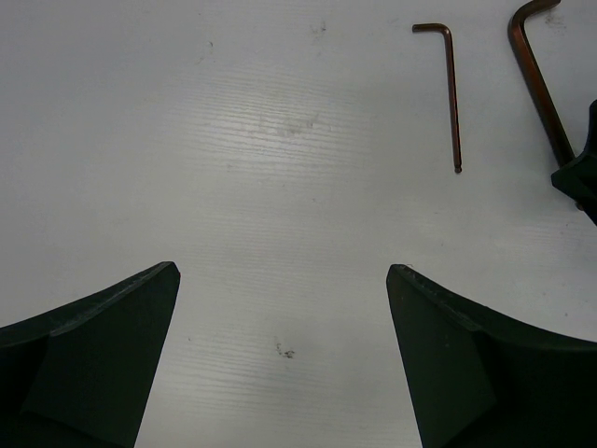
The point at [100, 197] has a depth from the camera of 306 mm.
The range from the camera to the point at [135, 312] is 111 mm.
distance from the point at [100, 197] to the point at [135, 312] is roughly 234 mm
The z-distance from the camera to the point at [579, 315] is 298 mm.
The depth of the point at [44, 304] is 306 mm.
Looking through the camera, the point at [86, 200] is about 307 mm away.
